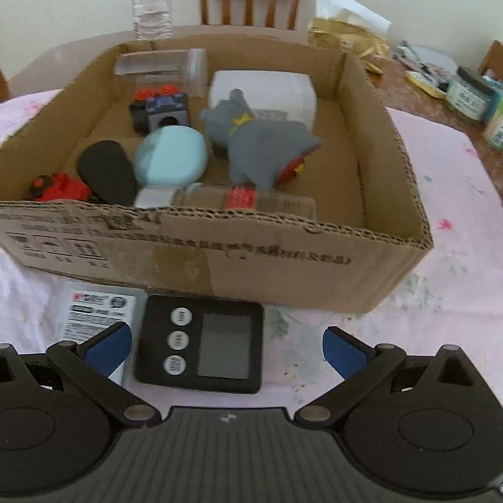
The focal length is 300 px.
Can you tell whether the black digital timer is broader than 10cm? Answer yes or no.
Answer: no
The cardboard box is how far from the camera? [centimetres] Tell me briefly.
Answer: The camera is separated from the cardboard box by 11.9cm.
Camera-to-black digital timer range? [centimetres] Use a full sentence.
Answer: In camera coordinates, the black digital timer has a depth of 15.6cm.
Next: the grey plush toy or the gold bag, which is closer to the camera? Use a full sentence.
Answer: From the camera's viewpoint, the closer of the grey plush toy and the gold bag is the grey plush toy.
